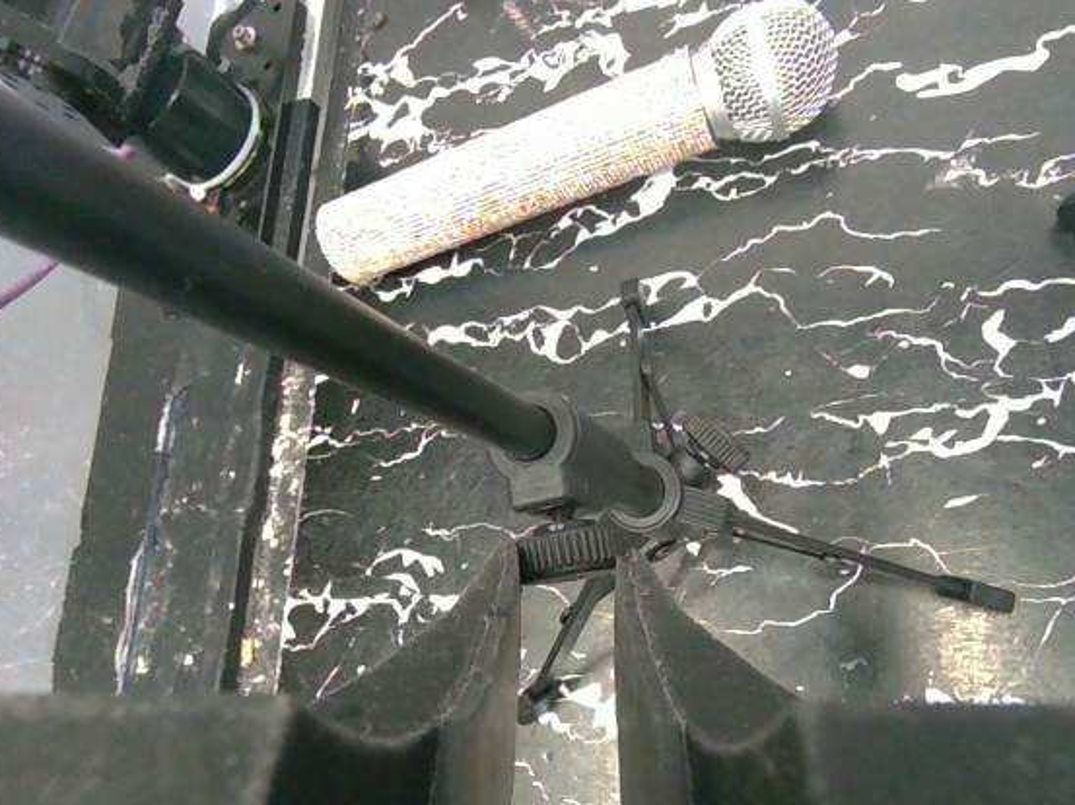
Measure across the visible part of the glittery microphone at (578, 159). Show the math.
Actual size ~ 23.2 cm
Edges: (339, 272), (832, 40)
Size in the image = sqrt((832 - 339)**2 + (272 - 40)**2) = 545 px
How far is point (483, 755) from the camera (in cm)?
7.2
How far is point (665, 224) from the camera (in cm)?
33.0
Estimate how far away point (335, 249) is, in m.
0.355
